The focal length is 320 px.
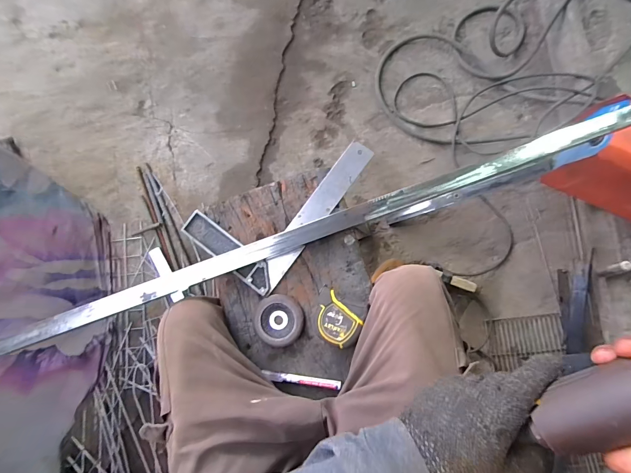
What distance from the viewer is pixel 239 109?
1026 millimetres

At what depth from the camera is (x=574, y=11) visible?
0.807 meters

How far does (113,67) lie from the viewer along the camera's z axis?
112.4 cm

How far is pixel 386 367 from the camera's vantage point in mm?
406

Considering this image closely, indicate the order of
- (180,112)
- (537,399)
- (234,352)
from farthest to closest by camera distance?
(180,112)
(234,352)
(537,399)

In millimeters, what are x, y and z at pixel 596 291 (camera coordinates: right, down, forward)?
(733, 145, 809)

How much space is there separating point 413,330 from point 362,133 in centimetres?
70.2

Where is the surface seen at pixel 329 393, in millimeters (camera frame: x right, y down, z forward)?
(23, 246, 494)

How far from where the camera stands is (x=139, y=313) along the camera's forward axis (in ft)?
3.224

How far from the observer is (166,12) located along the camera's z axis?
1.111m

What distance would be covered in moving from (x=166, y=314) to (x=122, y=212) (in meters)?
0.687

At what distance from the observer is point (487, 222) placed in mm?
878

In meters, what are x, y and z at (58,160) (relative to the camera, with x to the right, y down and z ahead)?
(-0.860, -0.254, 1.100)

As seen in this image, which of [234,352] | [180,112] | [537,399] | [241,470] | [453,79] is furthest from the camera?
[180,112]

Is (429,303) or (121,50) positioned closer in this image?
(429,303)

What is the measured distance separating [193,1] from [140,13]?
7.55 inches

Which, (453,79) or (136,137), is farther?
(136,137)

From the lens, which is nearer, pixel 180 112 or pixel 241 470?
pixel 241 470

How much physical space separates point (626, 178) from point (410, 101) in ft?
1.815

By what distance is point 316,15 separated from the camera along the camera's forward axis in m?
1.033

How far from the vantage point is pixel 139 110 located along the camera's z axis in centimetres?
108.2

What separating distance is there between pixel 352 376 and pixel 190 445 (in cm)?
22.1

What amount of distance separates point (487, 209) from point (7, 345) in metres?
1.063
